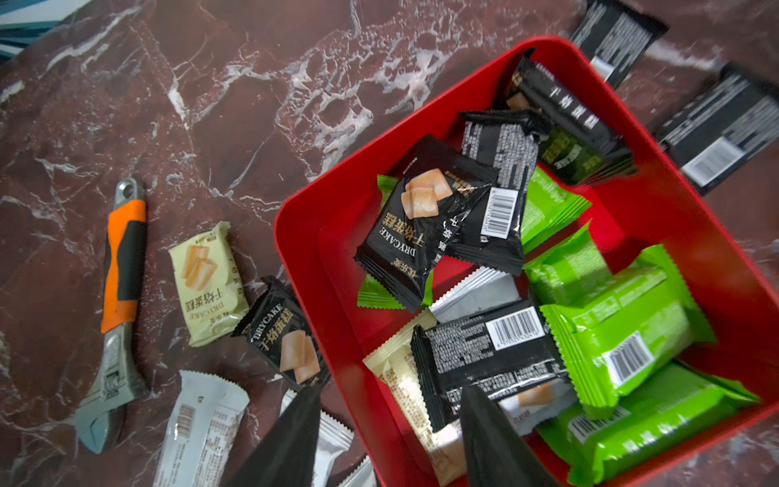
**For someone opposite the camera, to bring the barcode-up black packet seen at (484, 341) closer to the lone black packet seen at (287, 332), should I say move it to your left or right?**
right

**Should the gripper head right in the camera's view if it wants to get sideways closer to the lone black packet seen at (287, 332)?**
no

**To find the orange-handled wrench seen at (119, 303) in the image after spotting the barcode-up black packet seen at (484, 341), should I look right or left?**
left

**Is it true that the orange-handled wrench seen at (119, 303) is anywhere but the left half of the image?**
no

